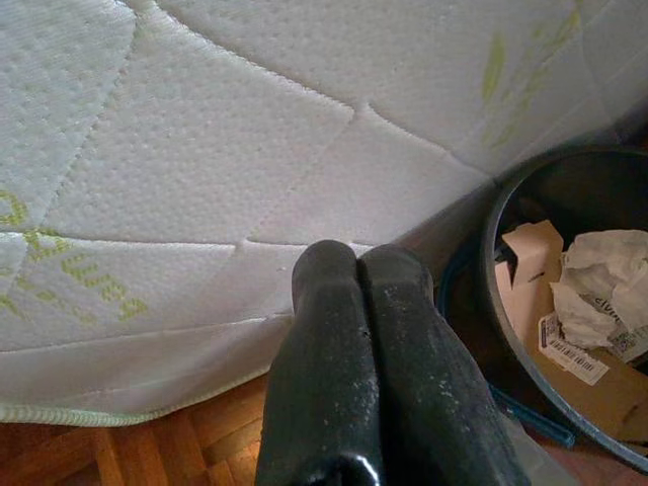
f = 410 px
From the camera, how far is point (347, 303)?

about 6.6 cm

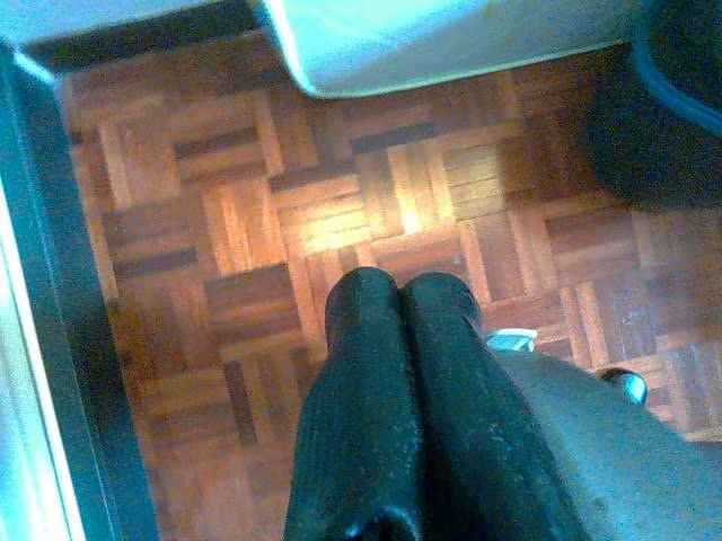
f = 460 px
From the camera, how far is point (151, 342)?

about 63.6 cm

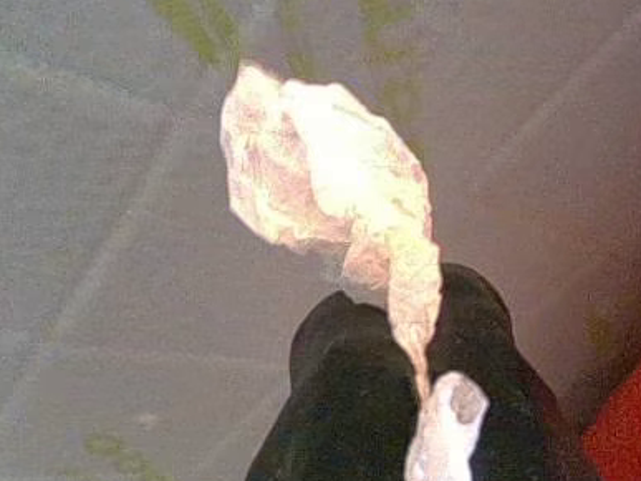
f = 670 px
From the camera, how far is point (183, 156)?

about 18.6 cm

